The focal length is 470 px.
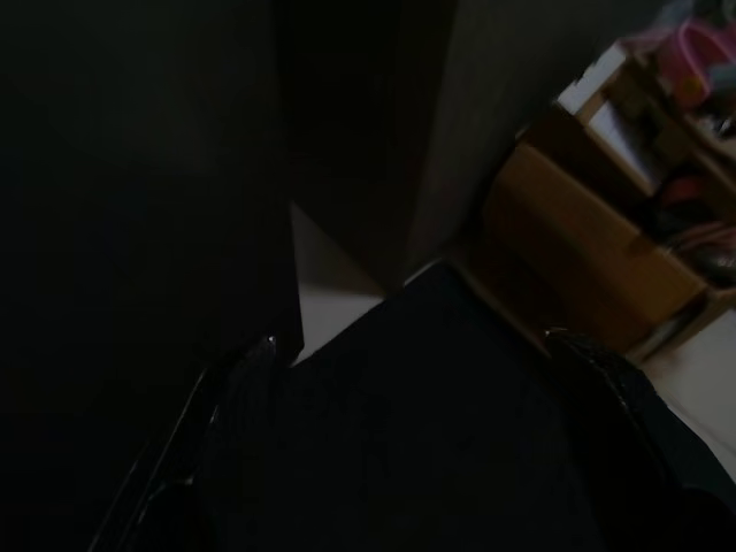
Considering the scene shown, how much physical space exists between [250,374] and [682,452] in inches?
2.88

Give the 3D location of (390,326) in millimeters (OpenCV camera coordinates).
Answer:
(40, 96, 828)

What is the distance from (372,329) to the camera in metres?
0.823

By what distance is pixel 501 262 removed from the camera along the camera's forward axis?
2.930 ft

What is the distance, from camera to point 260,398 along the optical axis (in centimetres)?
9.9

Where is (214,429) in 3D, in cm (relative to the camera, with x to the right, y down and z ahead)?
(-2.7, 2.8, 8.1)

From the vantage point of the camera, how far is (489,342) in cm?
82.2

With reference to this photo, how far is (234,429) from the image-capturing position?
0.290 feet

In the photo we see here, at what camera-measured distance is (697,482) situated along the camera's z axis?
0.215 ft

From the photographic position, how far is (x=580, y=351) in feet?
0.304

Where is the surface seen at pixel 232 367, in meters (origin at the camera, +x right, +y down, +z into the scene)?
(-0.024, 0.017, 0.084)

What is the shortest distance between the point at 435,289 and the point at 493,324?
12.2cm

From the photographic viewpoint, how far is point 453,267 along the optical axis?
2.901 ft

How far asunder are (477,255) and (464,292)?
87 mm

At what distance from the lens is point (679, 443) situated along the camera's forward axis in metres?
0.071
